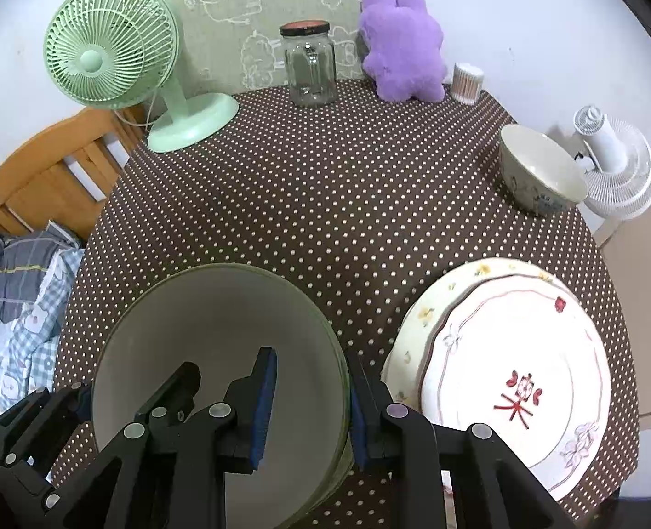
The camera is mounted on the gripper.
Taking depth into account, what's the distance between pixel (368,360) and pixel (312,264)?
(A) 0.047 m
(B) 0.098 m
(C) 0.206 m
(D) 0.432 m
(B) 0.098 m
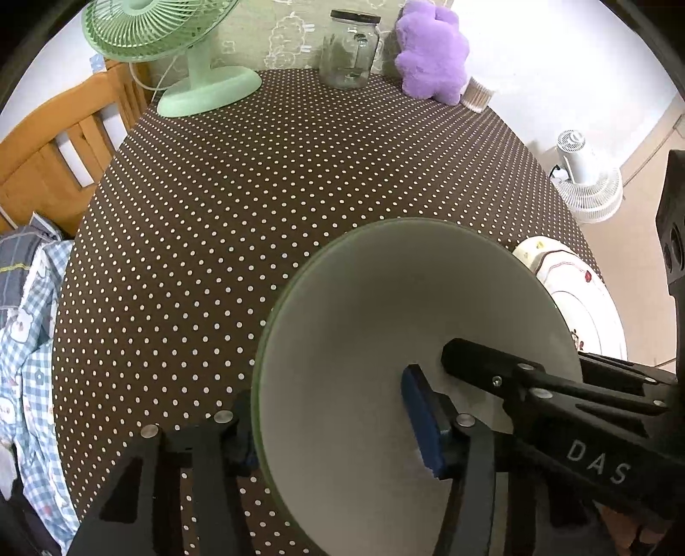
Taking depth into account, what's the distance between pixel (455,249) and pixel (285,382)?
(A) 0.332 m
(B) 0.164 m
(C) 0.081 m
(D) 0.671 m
(C) 0.081 m
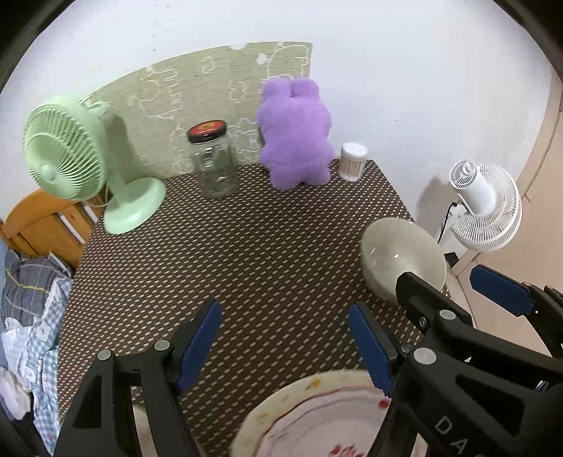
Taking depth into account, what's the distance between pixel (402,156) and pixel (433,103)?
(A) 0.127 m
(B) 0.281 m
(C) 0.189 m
(C) 0.189 m
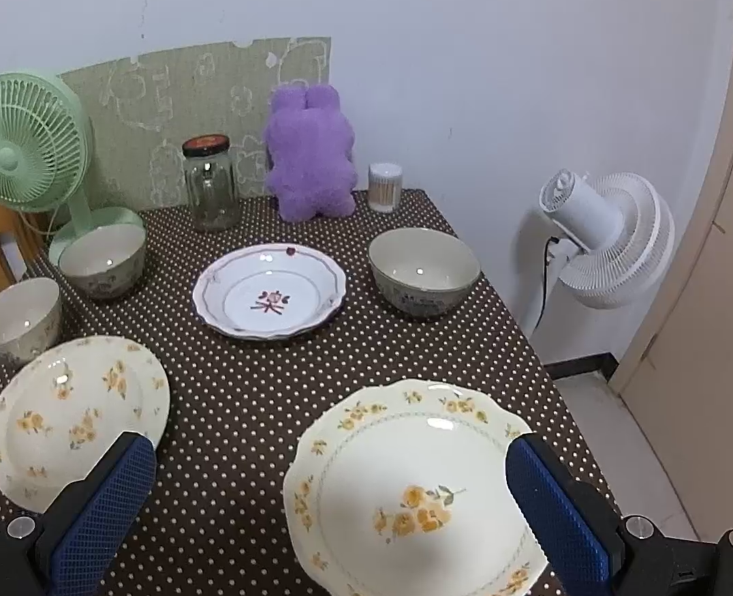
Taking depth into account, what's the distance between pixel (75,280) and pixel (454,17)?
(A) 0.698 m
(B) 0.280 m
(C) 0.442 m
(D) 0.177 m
(A) 0.698 m
